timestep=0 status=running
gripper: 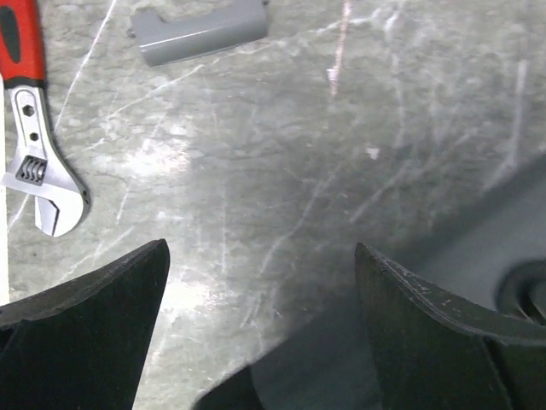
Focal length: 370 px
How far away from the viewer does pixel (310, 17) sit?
0.322m
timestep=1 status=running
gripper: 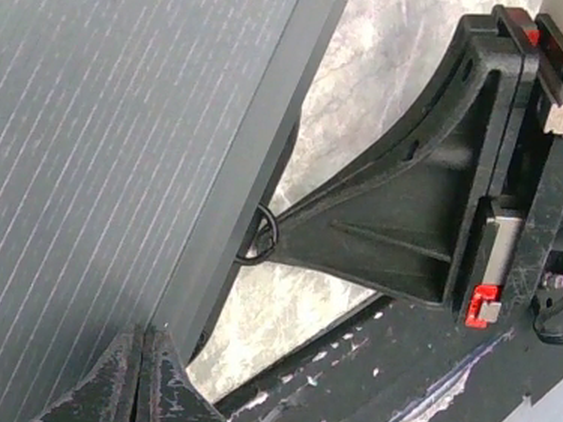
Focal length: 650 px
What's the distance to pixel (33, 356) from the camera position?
0.125m
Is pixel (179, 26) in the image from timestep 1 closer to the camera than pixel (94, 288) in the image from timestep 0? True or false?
false
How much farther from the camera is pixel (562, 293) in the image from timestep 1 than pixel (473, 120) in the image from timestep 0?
0.088m
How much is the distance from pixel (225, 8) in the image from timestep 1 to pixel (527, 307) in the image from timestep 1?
0.334m
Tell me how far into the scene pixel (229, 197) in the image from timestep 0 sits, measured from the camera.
0.340m
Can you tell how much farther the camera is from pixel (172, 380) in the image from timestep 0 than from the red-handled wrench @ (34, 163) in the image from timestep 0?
0.062m
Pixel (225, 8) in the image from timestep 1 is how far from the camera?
0.156m
